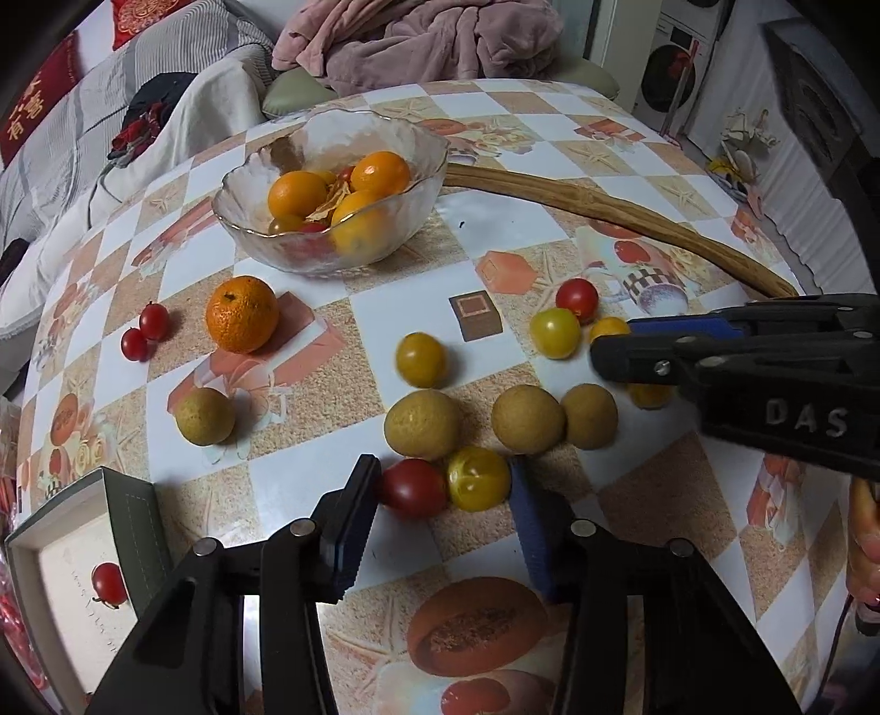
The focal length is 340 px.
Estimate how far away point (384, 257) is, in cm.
15.9
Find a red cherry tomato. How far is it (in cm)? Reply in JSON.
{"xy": [411, 487], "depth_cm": 10.6}
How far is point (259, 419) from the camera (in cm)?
13.3
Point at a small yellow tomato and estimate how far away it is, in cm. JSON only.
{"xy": [478, 472], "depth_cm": 10.7}
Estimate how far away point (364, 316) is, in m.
0.155
